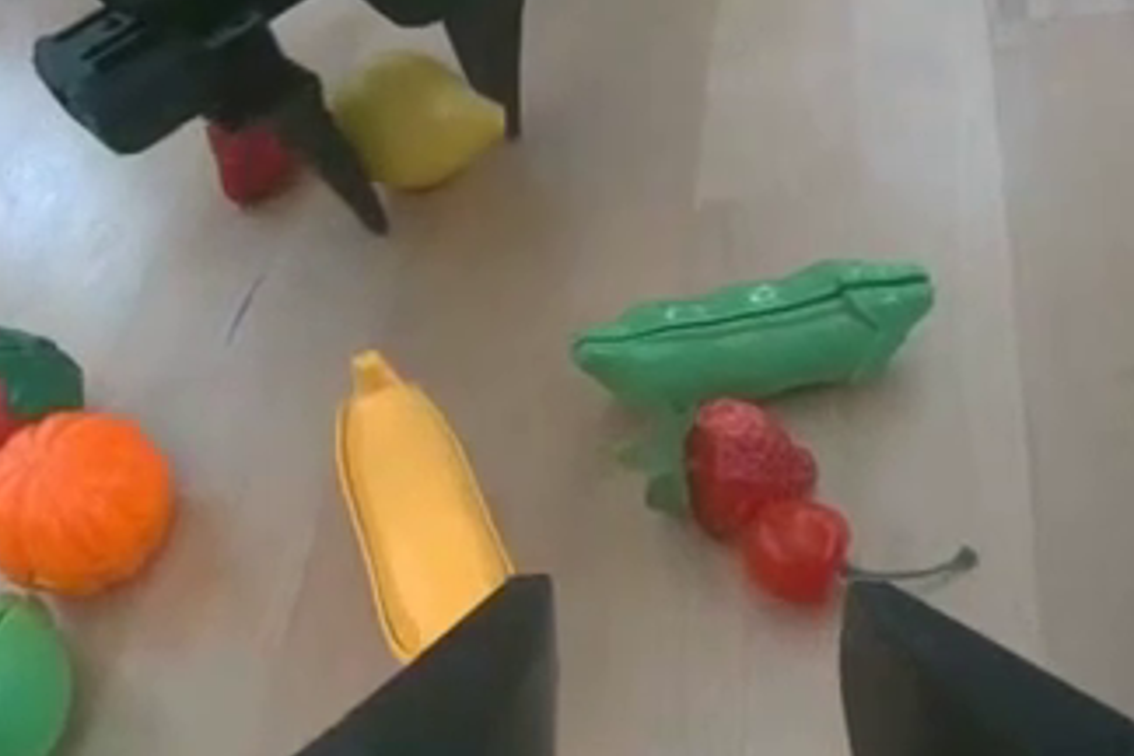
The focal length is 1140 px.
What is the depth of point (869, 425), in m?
0.304
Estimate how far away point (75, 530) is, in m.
0.299
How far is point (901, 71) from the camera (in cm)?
38.1
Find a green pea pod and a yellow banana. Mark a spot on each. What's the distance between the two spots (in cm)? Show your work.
Green pea pod: at (747, 341), depth ≈ 29.5 cm
Yellow banana: at (435, 561), depth ≈ 26.7 cm
Gap in the image plane ≈ 9.4 cm
Depth gap = 29.5 - 26.7 = 2.8 cm
Distance = √(gap in the image plane² + depth gap²) = √(9.4² + 2.8²) = 9.8 cm
